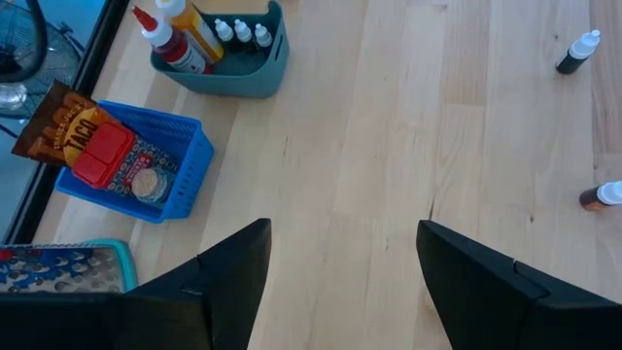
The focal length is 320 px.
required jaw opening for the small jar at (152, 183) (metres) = 0.037
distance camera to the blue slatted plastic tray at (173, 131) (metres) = 0.360
